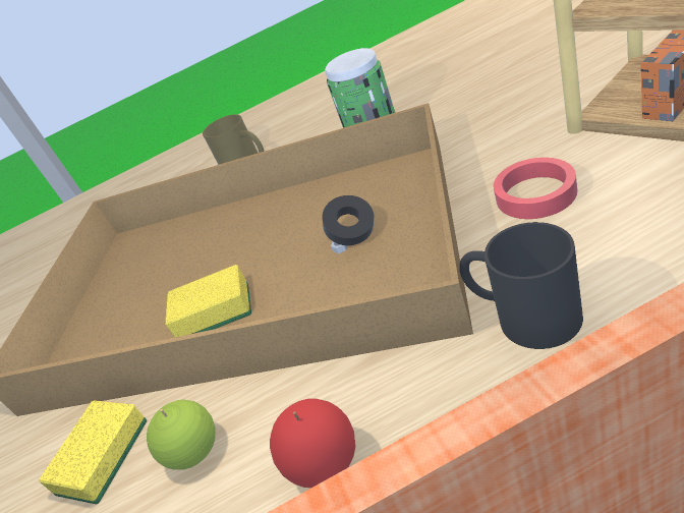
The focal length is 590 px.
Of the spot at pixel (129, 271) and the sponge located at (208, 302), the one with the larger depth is the spot at pixel (129, 271).
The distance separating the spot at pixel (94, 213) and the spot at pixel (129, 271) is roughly 14.6 cm.
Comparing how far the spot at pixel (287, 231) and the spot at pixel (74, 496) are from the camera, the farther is the spot at pixel (287, 231).
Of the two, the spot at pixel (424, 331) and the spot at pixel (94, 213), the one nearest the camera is the spot at pixel (424, 331).
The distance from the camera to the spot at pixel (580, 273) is 64.8 cm.
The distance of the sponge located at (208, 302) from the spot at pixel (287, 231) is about 19.0 cm.
